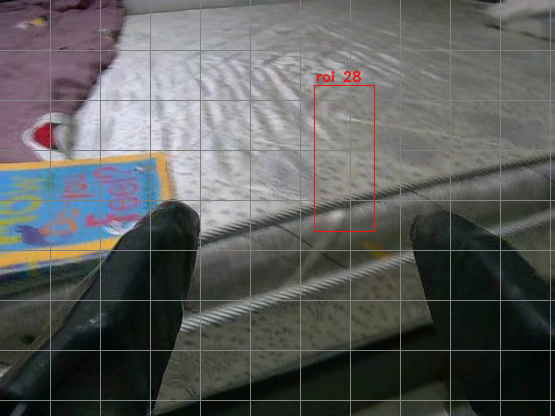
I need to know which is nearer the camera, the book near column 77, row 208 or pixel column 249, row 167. The book near column 77, row 208
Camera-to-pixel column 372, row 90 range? 58.3 centimeters
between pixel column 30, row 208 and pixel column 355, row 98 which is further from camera Pixel column 355, row 98
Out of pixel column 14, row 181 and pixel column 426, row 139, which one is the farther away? Pixel column 426, row 139
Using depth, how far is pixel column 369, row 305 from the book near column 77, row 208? 31.0 centimeters
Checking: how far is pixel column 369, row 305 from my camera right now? 38.6 centimeters
